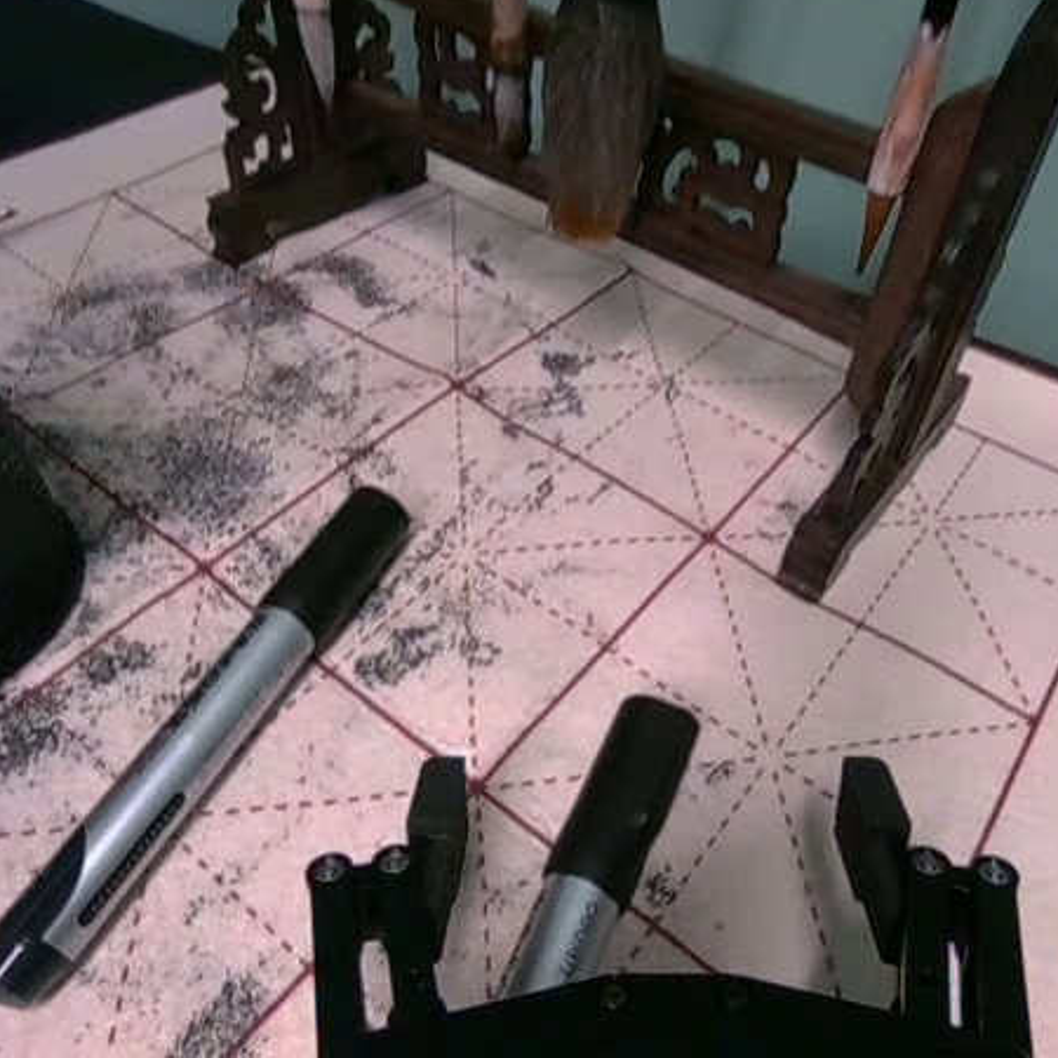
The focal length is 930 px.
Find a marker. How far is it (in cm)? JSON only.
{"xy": [55, 922], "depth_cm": 17.4}
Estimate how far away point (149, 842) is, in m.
0.19
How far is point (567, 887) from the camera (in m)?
0.18
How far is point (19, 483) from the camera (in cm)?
21.8
